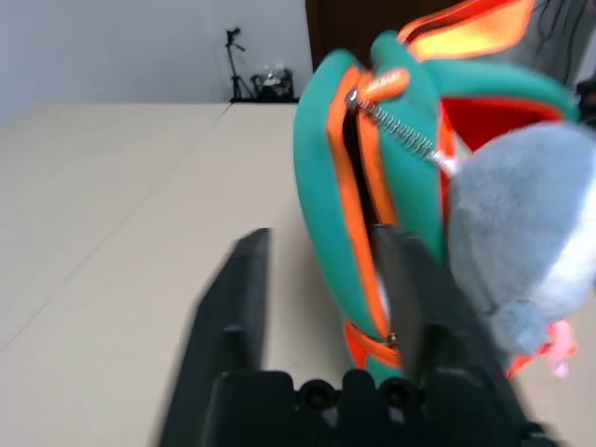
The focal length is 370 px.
[request] Is the surface at 404,115 nearer to the point the photo was taken from than the surface at 300,131?
[reply] yes
[request] Is the surface at 11,80 nearer to the point the photo was taken from than the surface at 38,206?
[reply] no
[request] Is the surface at 446,198 nearer to the point the photo was taken from than the surface at 108,209?
[reply] yes
[request] How far off is the surface at 160,294 from whoever took this picture (millimetres)? Number only.
[reply] 411
[request] The surface at 160,294 from the surface at 300,131, distance (millimetres)? Number only.
[reply] 286
[request] how far between the surface at 38,206 and the surface at 404,115
In millimetres, please. Number only.
[reply] 600
[request] Measure the straight-line distance from the surface at 446,198 to the surface at 108,209. In millimetres, please. Number only.
[reply] 511
